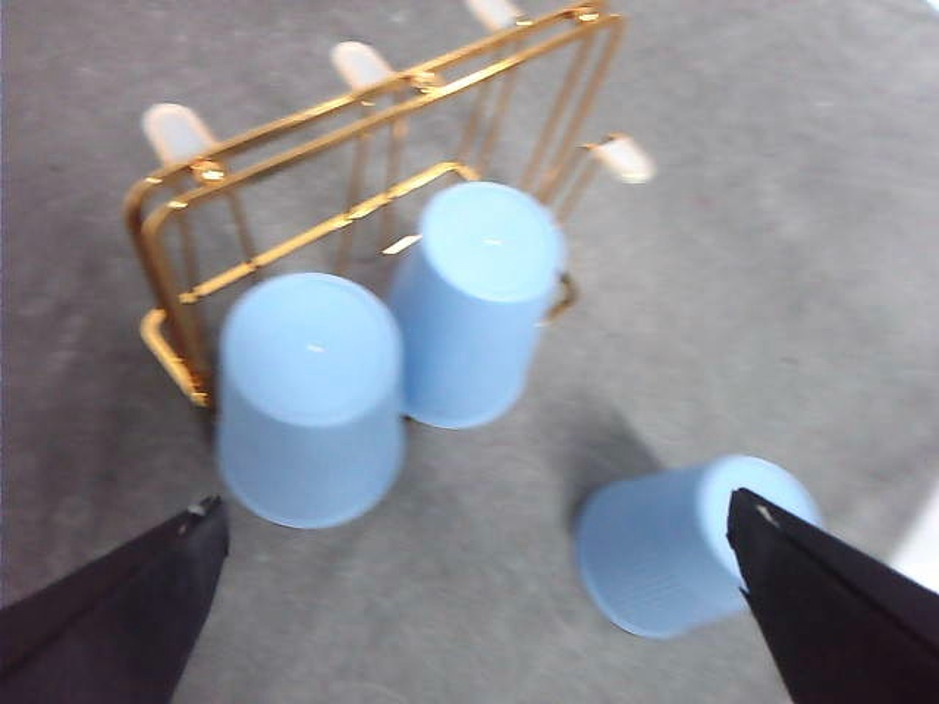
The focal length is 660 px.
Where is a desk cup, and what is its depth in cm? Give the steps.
Pixel: (682, 550)
Edge pixels: (682, 467), (715, 619)
Span in pixels = √((715 − 682)² + (619 − 467)²) = 156 px
Real span ≈ 6.8 cm
Distance = focal length × real span ÷ span in pixels = 660 × 6.8 ÷ 156 = 28.8 cm
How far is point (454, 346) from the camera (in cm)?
27.5
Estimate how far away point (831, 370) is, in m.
0.472
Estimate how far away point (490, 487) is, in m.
0.375
